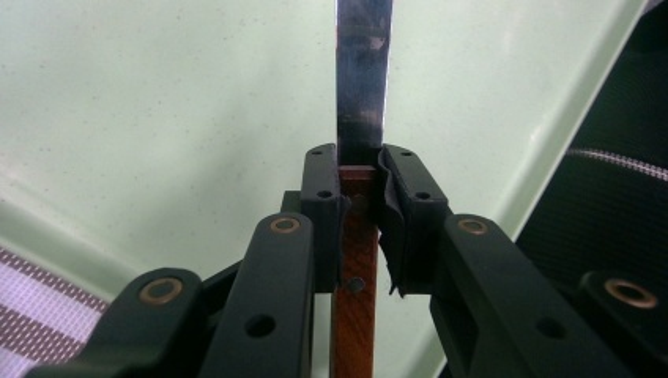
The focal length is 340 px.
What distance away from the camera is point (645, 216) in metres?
0.181

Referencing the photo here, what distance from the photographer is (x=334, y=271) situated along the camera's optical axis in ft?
0.266

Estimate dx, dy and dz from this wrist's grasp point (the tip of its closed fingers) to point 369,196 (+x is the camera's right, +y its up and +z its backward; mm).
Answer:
(5, -7, 12)

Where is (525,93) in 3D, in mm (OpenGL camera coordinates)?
(109, 55, -194)

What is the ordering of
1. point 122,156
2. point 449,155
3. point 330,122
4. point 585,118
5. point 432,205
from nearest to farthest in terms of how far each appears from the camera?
point 432,205 < point 122,156 < point 330,122 < point 449,155 < point 585,118

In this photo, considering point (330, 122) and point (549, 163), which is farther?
point (549, 163)

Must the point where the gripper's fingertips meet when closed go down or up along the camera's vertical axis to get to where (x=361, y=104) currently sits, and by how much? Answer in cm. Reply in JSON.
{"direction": "up", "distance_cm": 1.9}

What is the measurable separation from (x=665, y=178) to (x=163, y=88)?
25.0cm

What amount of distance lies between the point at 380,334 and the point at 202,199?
4.08 inches

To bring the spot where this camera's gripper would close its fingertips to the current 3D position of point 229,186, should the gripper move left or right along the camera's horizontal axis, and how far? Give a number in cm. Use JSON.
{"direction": "left", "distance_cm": 4.6}

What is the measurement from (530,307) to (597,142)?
192mm

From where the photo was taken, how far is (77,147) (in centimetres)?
11.5

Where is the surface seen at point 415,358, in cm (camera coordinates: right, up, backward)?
(4.0, -8.4, -17.0)

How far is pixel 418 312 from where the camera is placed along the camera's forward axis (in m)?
0.171

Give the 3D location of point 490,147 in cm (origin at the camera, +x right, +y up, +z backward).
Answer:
(8.5, 2.3, -18.6)

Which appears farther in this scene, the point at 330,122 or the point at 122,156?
the point at 330,122

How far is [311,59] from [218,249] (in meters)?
0.087

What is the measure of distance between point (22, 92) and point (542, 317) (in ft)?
0.499

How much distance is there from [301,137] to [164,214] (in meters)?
0.061

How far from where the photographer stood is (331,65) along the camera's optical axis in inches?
5.86

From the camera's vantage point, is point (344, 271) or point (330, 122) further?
point (330, 122)

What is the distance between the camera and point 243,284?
58 millimetres

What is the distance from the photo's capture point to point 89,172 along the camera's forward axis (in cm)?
11.6

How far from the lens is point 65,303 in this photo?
0.119m

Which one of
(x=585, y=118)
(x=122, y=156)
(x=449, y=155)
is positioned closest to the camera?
(x=122, y=156)

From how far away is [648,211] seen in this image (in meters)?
0.181

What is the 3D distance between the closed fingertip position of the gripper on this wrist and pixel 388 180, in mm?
19
